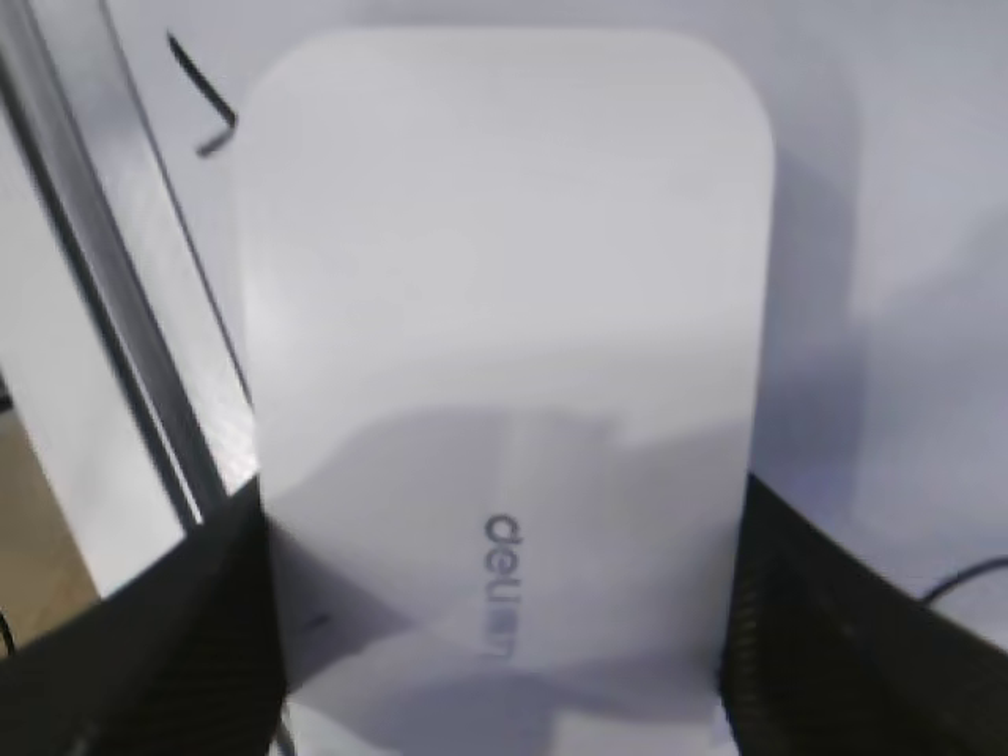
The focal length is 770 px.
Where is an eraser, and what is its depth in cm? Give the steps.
Pixel: (504, 315)
Opposite edges: (254, 391), (755, 391)
Apparent span = 755 - 254 = 501 px
True span: about 6.0 cm
Distance from the camera = focal length * true span / apparent span = 770 * 6.0 / 501 = 9.2 cm
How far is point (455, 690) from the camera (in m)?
0.104
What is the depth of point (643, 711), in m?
0.105
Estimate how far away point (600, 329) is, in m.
0.090
